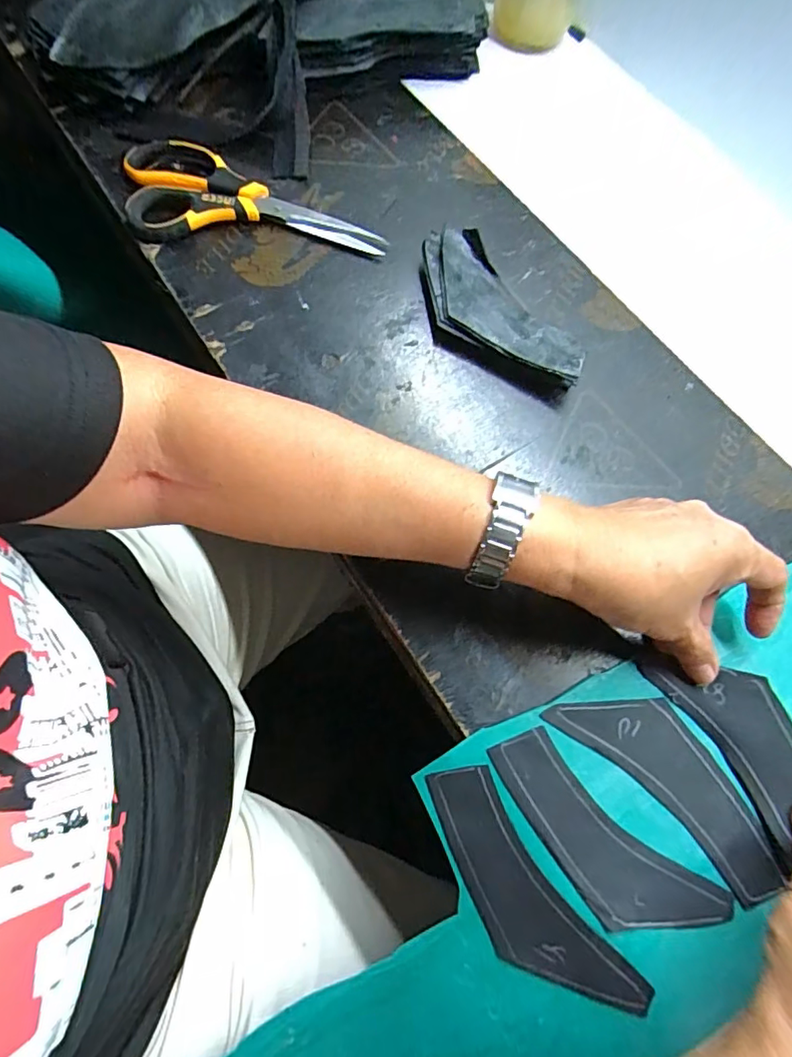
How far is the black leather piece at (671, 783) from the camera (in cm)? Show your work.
Edge pixels: (563, 706), (769, 898)
Physical size ≈ 15.4 cm
Size in the image = √((769 − 563)² + (898 − 706)²) = 282 px
Focal length ≈ 520 px
Distance from the camera = focal length × physical size / size in the image = 520 × 15.4 / 282 = 28.4 cm
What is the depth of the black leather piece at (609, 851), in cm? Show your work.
Edge pixels: (489, 749), (693, 928)
Physical size ≈ 14.1 cm
Size in the image = √((693 − 489)² + (928 − 749)²) = 271 px
Distance from the camera = focal length × physical size / size in the image = 520 × 14.1 / 271 = 27.1 cm
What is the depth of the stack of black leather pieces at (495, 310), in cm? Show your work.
Edge pixels: (429, 234), (567, 389)
Physical size ≈ 14.3 cm
Size in the image = √((567 − 429)² + (389 − 234)²) = 208 px
Distance from the camera = focal length × physical size / size in the image = 520 × 14.3 / 208 = 35.8 cm
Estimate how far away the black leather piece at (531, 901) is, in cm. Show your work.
Edge pixels: (455, 769), (639, 1016)
Physical size ≈ 16.0 cm
Size in the image = √((639 − 455)² + (1016 − 769)²) = 308 px
Distance from the camera = focal length × physical size / size in the image = 520 × 16.0 / 308 = 27.0 cm
